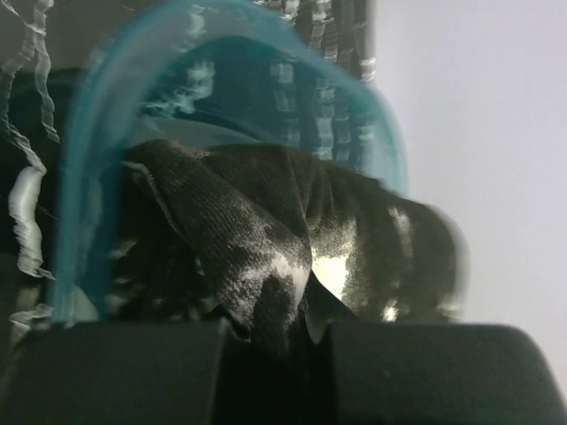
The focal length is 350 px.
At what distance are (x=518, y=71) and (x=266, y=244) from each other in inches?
15.18

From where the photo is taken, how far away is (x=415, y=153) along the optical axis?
16.40 inches

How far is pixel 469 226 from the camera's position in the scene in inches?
15.29

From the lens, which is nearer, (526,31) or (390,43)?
(526,31)

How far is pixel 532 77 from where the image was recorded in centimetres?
34.2

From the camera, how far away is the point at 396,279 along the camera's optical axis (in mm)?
175

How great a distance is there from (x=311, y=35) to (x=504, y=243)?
0.291 metres

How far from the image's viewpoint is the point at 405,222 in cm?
17.3

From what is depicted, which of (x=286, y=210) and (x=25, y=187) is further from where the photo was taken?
(x=25, y=187)

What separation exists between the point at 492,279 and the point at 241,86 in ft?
1.090

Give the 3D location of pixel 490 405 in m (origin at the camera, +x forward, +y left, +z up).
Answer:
(0.029, -0.017, -0.016)

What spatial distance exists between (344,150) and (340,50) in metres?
0.101

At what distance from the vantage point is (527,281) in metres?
0.359

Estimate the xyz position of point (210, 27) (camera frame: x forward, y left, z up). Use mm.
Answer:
(220, 49, 120)

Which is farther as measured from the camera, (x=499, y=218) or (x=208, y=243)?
(x=499, y=218)

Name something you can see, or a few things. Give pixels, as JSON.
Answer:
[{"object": "teal basket", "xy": [89, 176]}]

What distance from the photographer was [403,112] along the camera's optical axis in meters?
0.421

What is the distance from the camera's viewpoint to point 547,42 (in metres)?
0.333
